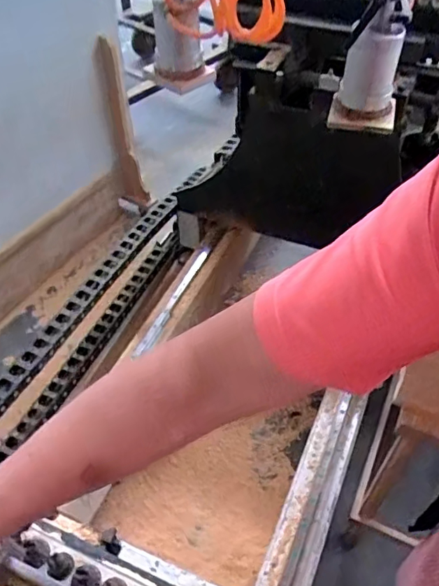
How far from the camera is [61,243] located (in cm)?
187.8

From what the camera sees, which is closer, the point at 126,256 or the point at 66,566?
the point at 66,566

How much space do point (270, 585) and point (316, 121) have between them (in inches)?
45.83

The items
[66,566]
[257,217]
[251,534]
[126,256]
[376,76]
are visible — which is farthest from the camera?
[257,217]

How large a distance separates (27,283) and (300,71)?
111.6cm

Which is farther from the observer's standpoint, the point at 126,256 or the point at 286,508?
the point at 126,256

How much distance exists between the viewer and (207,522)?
1.345 meters

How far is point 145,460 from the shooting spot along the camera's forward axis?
365 mm

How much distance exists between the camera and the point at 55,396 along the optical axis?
1.413m

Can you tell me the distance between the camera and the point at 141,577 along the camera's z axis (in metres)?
0.530

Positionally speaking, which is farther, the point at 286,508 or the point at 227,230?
the point at 227,230

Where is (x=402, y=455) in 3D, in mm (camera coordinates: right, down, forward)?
(327, 289, 886)

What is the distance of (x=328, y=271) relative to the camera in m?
0.302

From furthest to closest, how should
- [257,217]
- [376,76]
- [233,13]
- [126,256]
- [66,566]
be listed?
[257,217] > [126,256] > [233,13] > [376,76] > [66,566]

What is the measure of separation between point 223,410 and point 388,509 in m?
0.892

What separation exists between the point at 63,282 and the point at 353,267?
1757mm

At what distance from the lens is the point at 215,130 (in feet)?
8.841

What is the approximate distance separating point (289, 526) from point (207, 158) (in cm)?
202.3

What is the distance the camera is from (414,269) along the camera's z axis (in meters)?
0.262

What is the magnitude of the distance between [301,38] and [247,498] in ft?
4.027

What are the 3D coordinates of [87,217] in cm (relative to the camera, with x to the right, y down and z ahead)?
(-50.2, -28.7, 197.2)

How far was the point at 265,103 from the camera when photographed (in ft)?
4.593

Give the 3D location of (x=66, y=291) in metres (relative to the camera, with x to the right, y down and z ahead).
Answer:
(-0.577, -0.005, 1.935)
